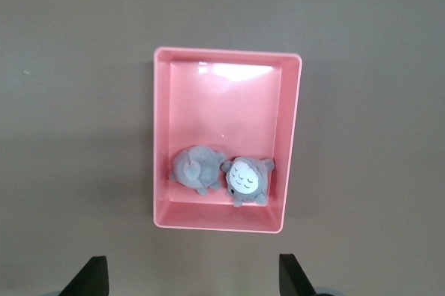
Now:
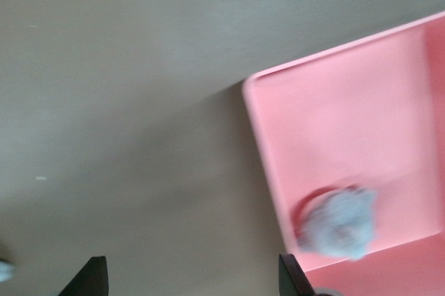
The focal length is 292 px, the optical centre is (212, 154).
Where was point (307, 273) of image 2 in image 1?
[174, 202]
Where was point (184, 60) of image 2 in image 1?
[138, 33]
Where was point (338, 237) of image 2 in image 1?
[187, 167]
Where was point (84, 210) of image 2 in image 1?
[44, 102]
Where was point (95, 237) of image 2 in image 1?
[45, 123]
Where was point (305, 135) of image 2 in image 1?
[197, 106]
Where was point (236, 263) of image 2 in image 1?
[129, 177]
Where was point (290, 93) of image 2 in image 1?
[194, 76]
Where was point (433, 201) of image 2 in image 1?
[266, 181]
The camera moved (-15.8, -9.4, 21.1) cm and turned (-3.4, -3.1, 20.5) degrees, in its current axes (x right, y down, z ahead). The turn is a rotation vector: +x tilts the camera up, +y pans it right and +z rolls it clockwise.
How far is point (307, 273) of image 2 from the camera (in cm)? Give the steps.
In image 1: (174, 202)
Lens distortion: small
Without the rotation = (174, 202) rotated by (3.4, 3.1, -20.5) degrees = (206, 192)
Shift in x = 206 - 307 = -101 px
Pixels from centre = 206 - 212 = -6 px
Depth = (focal length × move right - pixels from centre × move ahead) / shift = (292 × (-15.8) - (-6) × 21.1) / (-101) = (-4613.6 - (-126.6)) / (-101) = -4487 / (-101) = 44.4 cm
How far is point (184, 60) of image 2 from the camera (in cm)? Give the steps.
In image 1: (138, 33)
Lens distortion: small
Without the rotation = (138, 33) rotated by (3.4, 3.1, -20.5) degrees = (112, 46)
Shift in x = 112 - 184 = -72 px
Pixels from centre = 112 - 212 = -100 px
Depth = (focal length × move right - pixels from centre × move ahead) / shift = (292 × (-15.8) - (-100) × 21.1) / (-72) = (-4613.6 - (-2110)) / (-72) = -2503.6 / (-72) = 34.8 cm
